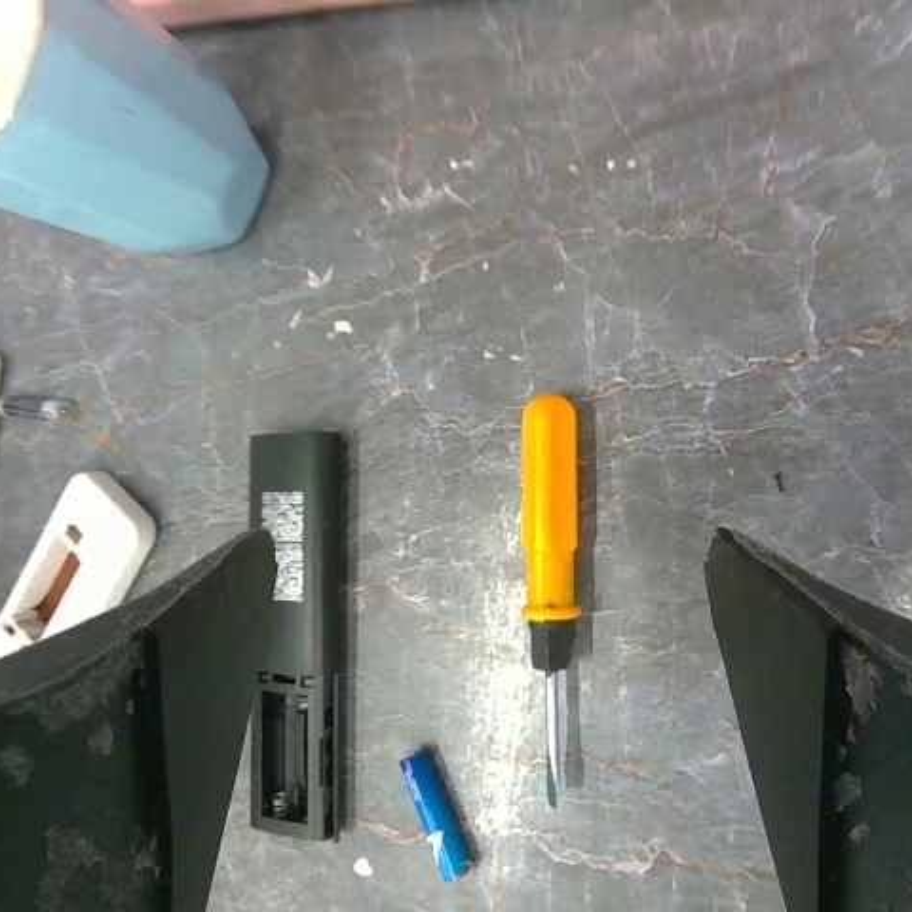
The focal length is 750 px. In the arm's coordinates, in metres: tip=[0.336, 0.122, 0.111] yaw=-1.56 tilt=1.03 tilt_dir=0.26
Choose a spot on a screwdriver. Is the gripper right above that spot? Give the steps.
Screwdriver: at (550, 418)
Going straight down, the gripper lands at: (613, 541)
Offset right in the picture ≈ -0.017 m
Offset up in the picture ≈ 0.040 m
Picture right, in the arm's axes = (cos(yaw), sin(yaw)) = (cos(-1.56), sin(-1.56)) = (0.011, -1.000)
Picture up, in the arm's axes = (-sin(yaw), cos(yaw)) = (1.000, 0.011)
Move = offset right × picture right + offset up × picture up = -0.017 × (0.011, -1.000) + 0.040 × (1.000, 0.011) = (0.040, 0.017) m
Target = tip + move = (0.336, 0.122) + (0.040, 0.017) = (0.376, 0.139) m
Distance to move = √(0.040² + 0.017²) = 0.043 m
Lined up (within 0.02 m)? 0.043 ≥ 0.02, so no
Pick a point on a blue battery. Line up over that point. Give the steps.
Blue battery: at (439, 821)
Going straight down, the gripper lands at: (613, 541)
Offset right in the picture ≈ -0.061 m
Offset up in the picture ≈ -0.094 m
Picture right, in the arm's axes = (cos(yaw), sin(yaw)) = (cos(-1.56), sin(-1.56)) = (0.011, -1.000)
Picture up, in the arm's axes = (-sin(yaw), cos(yaw)) = (1.000, 0.011)
Move = offset right × picture right + offset up × picture up = -0.061 × (0.011, -1.000) + (-0.094) × (1.000, 0.011) = (-0.095, 0.060) m
Target = tip + move = (0.336, 0.122) + (-0.095, 0.060) = (0.241, 0.182) m
Distance to move = √((-0.095)² + 0.060²) = 0.112 m
Lined up before the move (within 0.02 m)? 0.112 ≥ 0.02, so no
